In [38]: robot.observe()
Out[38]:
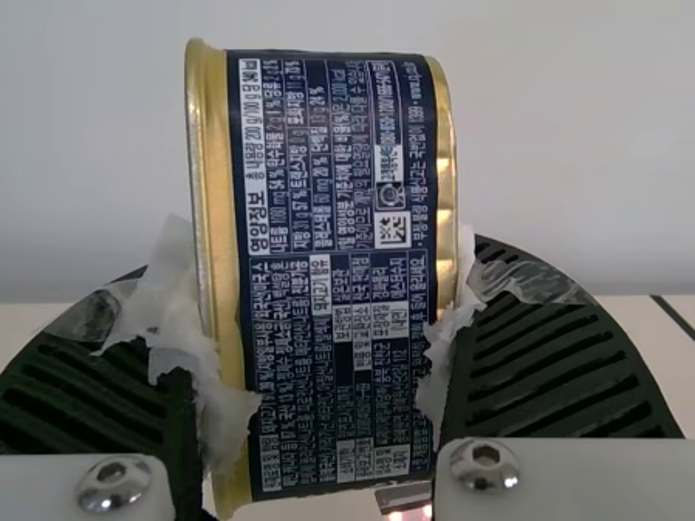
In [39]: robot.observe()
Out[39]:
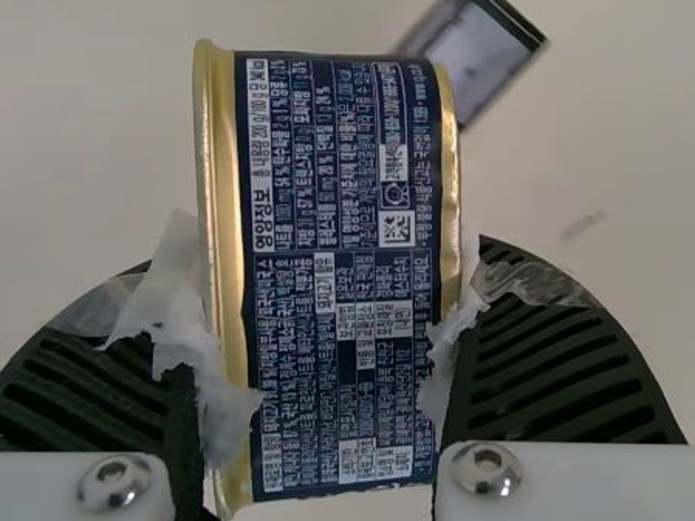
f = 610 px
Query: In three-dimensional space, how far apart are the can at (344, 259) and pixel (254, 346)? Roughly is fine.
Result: I'd say 2 centimeters.
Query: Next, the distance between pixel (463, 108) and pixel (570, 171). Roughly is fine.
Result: ~6 centimeters
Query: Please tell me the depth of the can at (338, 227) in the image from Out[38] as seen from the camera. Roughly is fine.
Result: Approximately 11 centimeters.
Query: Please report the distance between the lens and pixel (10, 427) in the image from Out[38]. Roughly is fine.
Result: About 8 centimeters from the camera.
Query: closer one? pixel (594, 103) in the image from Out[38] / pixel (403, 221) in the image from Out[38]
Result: Pixel (403, 221) in the image from Out[38] is in front.
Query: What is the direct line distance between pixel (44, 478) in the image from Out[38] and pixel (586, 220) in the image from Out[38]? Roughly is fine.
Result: Somewhere around 64 centimeters.
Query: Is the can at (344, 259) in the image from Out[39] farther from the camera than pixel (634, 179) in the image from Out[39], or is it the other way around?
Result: Pixel (634, 179) in the image from Out[39], I'd say.
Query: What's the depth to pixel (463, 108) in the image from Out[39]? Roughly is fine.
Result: Estimated at 28 centimeters.
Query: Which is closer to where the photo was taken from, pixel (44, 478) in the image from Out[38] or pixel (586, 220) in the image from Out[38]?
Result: The closer one is pixel (44, 478) in the image from Out[38].
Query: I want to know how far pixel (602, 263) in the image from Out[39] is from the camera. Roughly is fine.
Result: 27 centimeters or so.
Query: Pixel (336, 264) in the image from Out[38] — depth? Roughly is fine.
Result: It's about 11 centimeters away.
